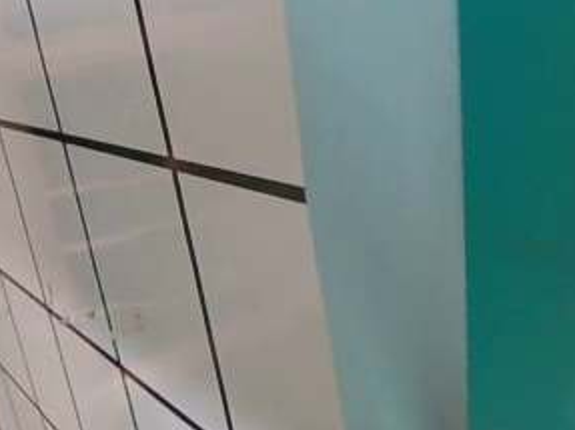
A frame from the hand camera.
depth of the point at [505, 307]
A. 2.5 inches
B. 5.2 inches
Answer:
B
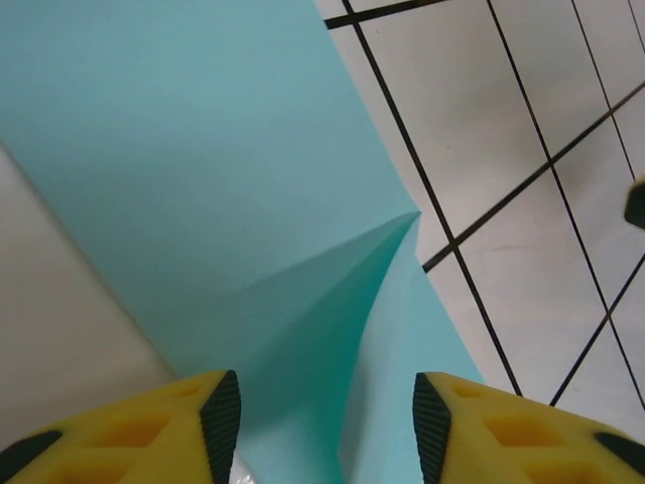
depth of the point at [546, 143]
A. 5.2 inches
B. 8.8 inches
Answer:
B
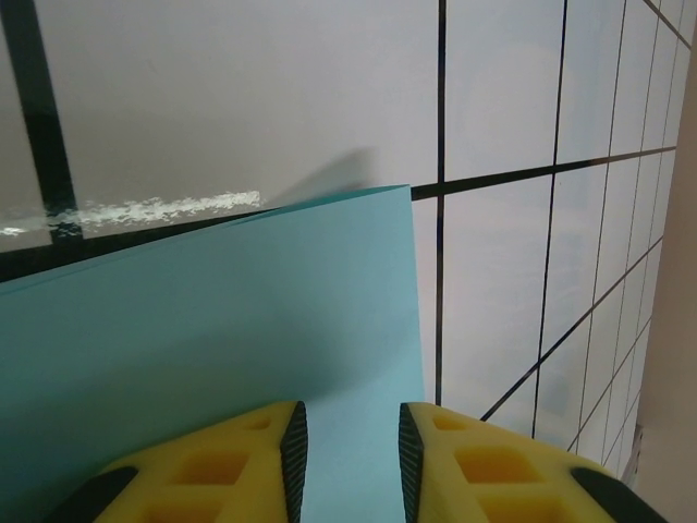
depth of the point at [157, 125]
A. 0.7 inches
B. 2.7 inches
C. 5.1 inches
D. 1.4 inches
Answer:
B
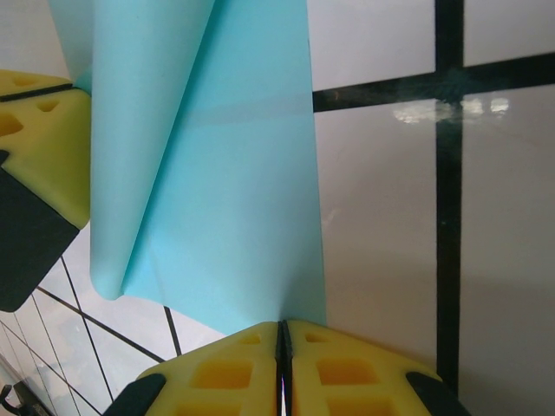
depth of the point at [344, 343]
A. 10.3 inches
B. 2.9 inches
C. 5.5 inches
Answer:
B
